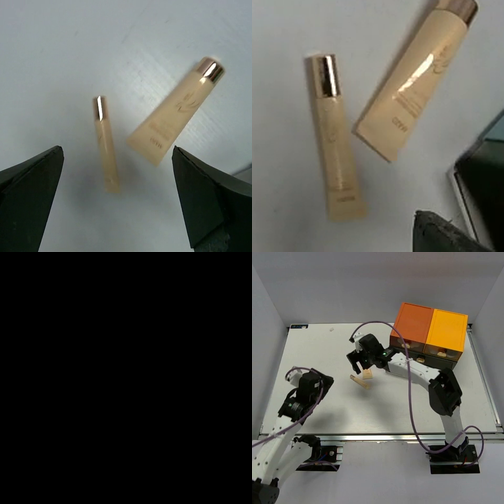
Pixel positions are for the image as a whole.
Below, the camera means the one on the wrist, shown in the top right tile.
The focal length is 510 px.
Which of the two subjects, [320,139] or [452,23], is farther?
[452,23]

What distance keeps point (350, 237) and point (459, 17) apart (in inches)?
7.72

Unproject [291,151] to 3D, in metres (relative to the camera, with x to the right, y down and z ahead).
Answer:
(-0.061, 0.018, 0.352)

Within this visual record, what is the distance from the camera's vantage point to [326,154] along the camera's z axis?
0.367 metres

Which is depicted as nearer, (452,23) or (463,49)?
(452,23)

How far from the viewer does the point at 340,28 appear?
0.375m

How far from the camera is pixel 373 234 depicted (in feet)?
1.371

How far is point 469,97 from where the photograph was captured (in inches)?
19.47

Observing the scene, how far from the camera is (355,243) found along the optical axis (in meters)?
0.404

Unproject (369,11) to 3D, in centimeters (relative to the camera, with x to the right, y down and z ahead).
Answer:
(-0.8, -8.7, 39.5)

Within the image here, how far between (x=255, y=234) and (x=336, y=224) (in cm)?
7.4

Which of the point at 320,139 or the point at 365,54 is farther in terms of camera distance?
the point at 365,54

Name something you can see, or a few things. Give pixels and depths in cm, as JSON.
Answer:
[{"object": "slim tan stick", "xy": [334, 141], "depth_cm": 36.3}, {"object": "wider beige tube", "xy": [419, 76], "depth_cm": 41.1}]

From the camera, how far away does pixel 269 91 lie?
33.5cm

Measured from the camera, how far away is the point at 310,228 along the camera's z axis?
1.213 feet

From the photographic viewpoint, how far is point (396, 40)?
1.373ft

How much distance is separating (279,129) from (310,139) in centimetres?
2.8

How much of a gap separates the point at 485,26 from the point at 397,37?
0.397ft
